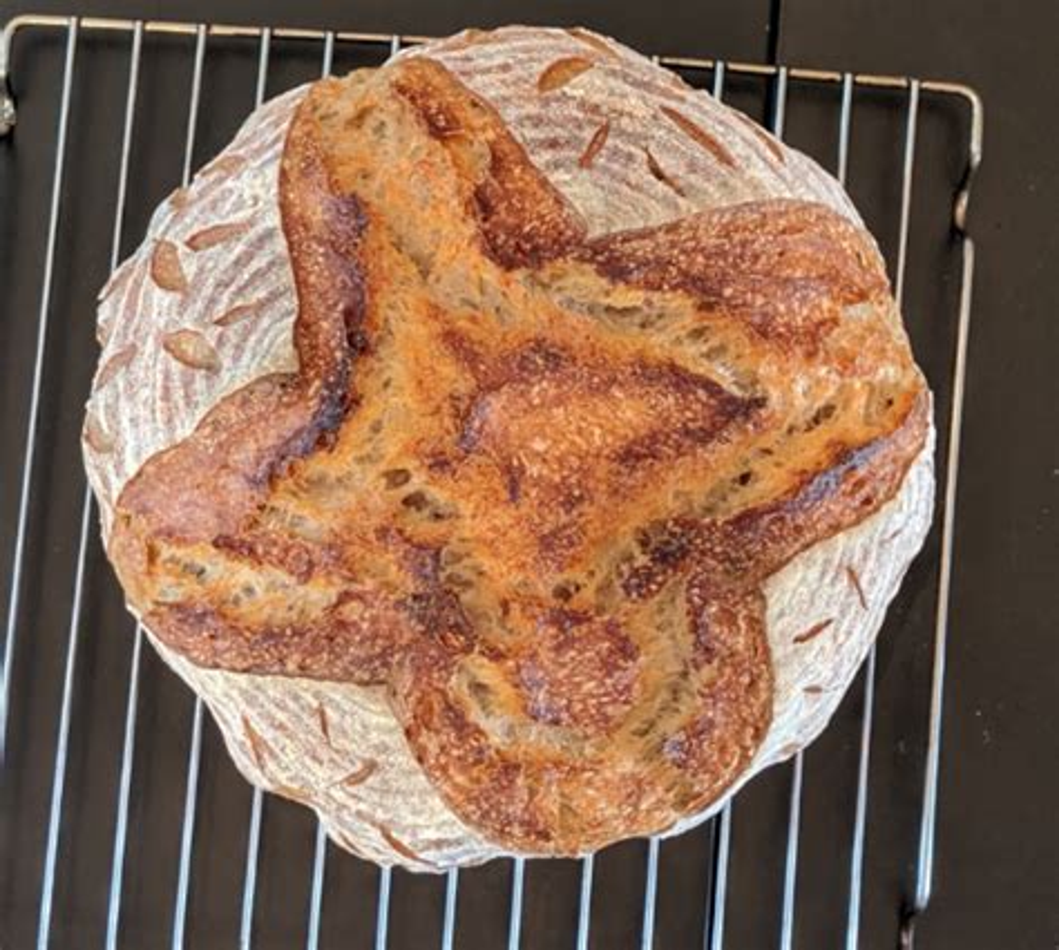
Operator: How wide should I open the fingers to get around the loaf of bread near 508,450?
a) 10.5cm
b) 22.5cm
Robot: b
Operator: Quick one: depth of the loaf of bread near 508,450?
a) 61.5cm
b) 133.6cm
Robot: a
